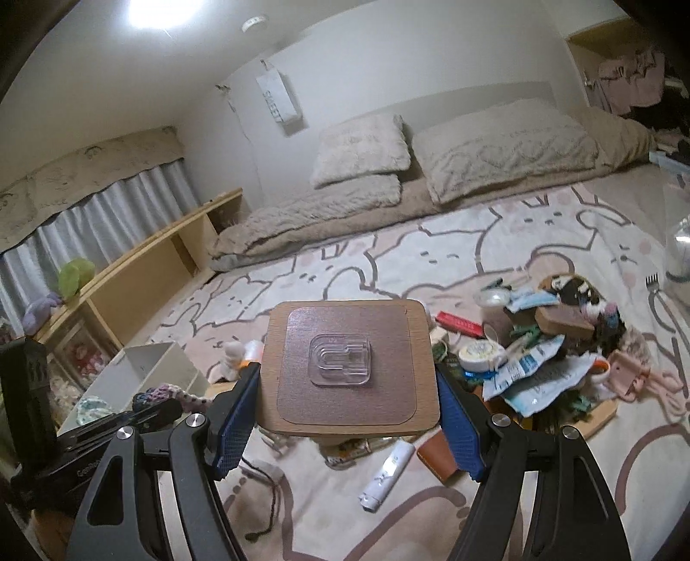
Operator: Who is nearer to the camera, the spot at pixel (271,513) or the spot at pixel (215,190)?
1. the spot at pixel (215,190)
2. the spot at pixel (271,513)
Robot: 2. the spot at pixel (271,513)
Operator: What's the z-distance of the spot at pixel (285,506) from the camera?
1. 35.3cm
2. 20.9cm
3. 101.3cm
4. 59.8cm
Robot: 2. 20.9cm
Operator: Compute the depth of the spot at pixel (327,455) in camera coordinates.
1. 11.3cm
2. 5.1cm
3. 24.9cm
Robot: 3. 24.9cm
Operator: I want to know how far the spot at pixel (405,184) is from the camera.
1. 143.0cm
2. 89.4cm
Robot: 2. 89.4cm
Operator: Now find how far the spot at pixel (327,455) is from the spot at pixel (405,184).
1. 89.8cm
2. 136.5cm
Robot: 1. 89.8cm
